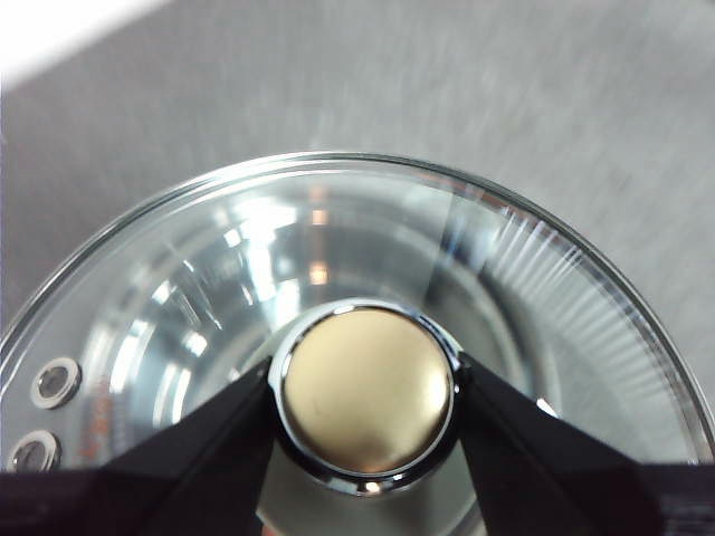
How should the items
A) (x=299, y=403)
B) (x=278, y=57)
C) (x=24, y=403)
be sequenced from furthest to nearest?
1. (x=278, y=57)
2. (x=24, y=403)
3. (x=299, y=403)

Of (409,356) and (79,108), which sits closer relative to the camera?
(409,356)

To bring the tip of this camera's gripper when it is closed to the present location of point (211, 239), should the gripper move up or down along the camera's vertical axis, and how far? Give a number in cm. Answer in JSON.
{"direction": "up", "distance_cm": 4.0}

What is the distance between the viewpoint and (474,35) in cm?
59.8

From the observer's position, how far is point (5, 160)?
0.475m

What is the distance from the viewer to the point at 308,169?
8.92 inches

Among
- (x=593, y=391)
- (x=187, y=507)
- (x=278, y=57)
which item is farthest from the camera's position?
(x=278, y=57)

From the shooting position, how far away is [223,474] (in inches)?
3.51

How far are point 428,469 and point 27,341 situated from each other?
0.515ft

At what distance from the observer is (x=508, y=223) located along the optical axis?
23.4 cm

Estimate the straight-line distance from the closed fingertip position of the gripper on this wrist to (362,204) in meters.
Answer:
0.123

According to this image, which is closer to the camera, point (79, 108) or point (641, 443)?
point (641, 443)

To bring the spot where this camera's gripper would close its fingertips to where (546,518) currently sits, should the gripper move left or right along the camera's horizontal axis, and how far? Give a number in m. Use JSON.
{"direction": "right", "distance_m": 0.028}

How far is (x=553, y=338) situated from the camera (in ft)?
0.776

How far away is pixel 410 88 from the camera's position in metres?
0.551

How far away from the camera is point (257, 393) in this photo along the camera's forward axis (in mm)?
107

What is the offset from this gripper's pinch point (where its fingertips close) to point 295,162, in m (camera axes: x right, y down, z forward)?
(-0.031, -0.074, 0.092)

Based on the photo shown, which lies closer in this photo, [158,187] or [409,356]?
[409,356]

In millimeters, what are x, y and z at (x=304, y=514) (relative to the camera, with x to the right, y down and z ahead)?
(-14, 58, 119)

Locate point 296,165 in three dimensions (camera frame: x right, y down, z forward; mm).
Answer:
(-31, -46, 225)

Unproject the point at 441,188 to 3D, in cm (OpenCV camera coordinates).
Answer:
(3.6, -3.8, 23.9)

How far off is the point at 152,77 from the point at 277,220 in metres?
0.390

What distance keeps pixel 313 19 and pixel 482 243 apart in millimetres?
458

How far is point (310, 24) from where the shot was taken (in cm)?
58.8

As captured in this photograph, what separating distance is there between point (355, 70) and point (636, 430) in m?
0.472

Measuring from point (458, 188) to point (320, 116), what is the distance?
1.057ft

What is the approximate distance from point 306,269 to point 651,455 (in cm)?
16.4
